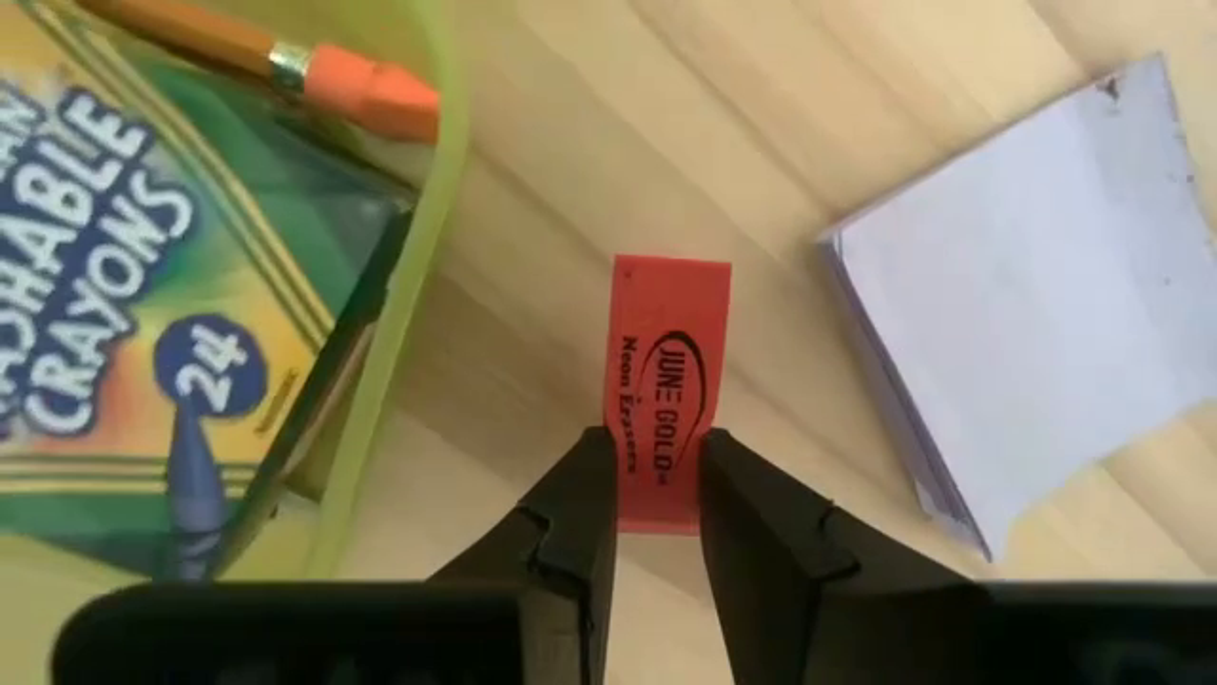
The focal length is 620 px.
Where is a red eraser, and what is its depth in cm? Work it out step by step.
Location: (668, 389)
Edge pixels: (651, 532), (673, 259)
Size in pixels = sqrt((673 - 651)^2 + (532 - 259)^2) = 274 px
True size ≈ 4.5 cm
Distance = focal length * true size / size in pixels = 620 * 4.5 / 274 = 10.2 cm
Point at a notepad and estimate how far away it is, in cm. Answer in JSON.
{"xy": [1056, 286], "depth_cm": 15.4}
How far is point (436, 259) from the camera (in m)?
0.124
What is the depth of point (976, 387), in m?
0.154
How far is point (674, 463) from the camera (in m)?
0.101
